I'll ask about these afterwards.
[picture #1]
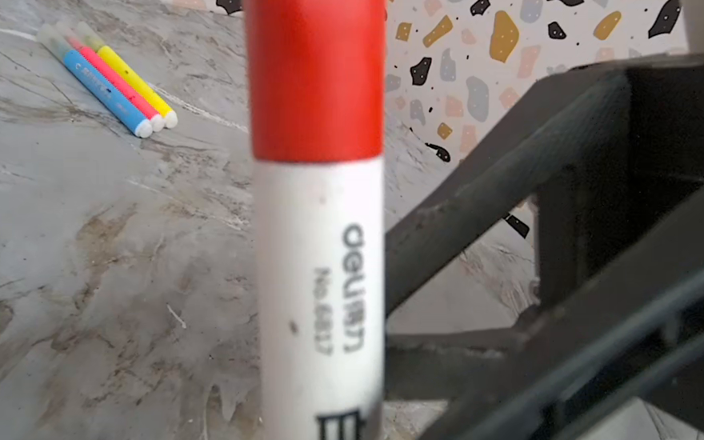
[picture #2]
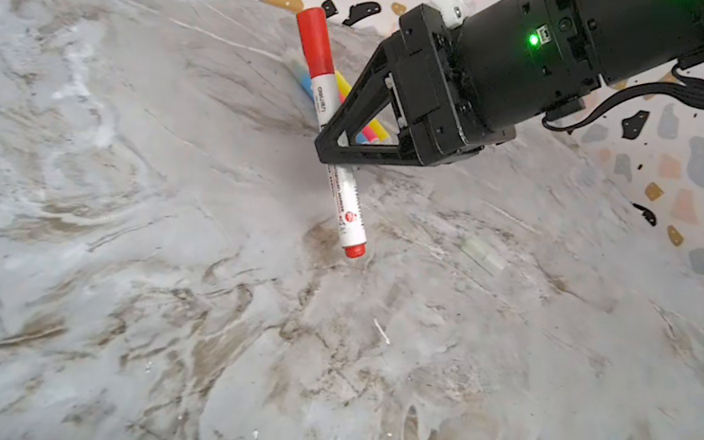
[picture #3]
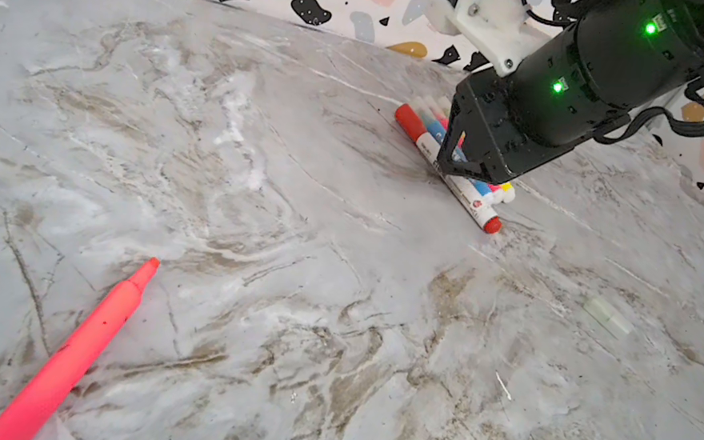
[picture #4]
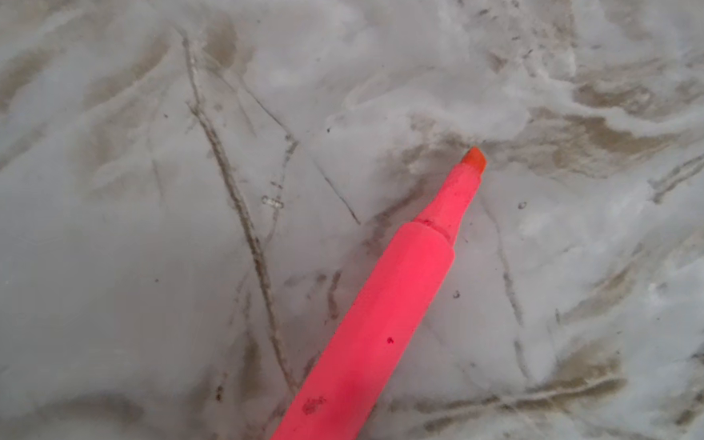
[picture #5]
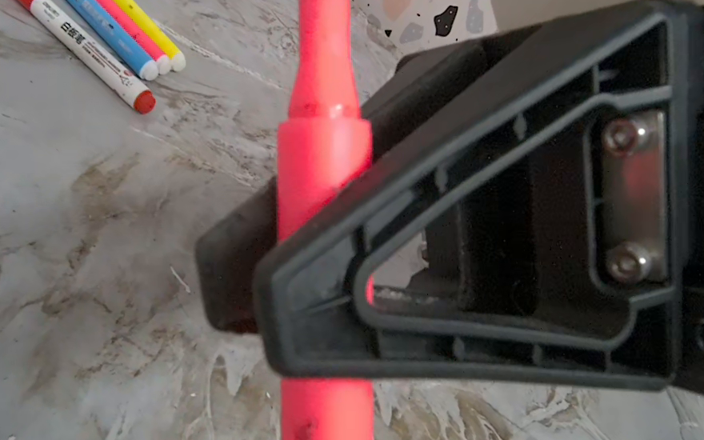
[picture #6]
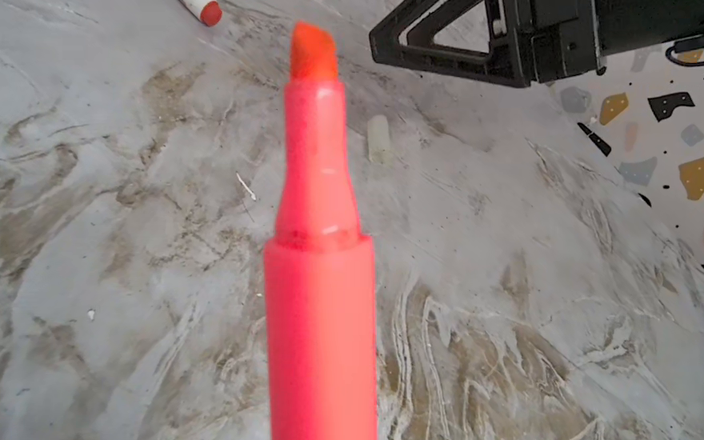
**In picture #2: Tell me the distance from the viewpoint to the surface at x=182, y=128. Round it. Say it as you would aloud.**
Thirty-eight centimetres.

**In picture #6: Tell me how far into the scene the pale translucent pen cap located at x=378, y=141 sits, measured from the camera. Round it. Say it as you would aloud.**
Thirty-nine centimetres.

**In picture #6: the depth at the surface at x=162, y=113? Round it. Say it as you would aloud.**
Thirty centimetres.

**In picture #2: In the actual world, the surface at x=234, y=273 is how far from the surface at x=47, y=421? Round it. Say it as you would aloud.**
Twelve centimetres.

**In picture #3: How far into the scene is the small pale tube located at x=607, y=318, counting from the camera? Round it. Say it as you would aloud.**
Forty-five centimetres.

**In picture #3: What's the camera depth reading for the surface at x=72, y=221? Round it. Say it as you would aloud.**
Thirty centimetres.

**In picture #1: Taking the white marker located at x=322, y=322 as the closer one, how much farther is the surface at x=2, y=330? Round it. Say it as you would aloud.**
Twenty centimetres.

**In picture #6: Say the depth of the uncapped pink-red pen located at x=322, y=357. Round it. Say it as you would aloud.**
Seven centimetres.

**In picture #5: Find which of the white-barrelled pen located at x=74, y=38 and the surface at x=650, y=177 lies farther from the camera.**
The white-barrelled pen located at x=74, y=38.

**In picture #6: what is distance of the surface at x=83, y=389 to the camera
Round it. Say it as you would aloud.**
Nineteen centimetres.

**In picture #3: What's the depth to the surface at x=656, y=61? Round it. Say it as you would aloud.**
Twenty-six centimetres.

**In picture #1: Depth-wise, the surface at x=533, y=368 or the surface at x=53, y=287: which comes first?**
The surface at x=533, y=368.

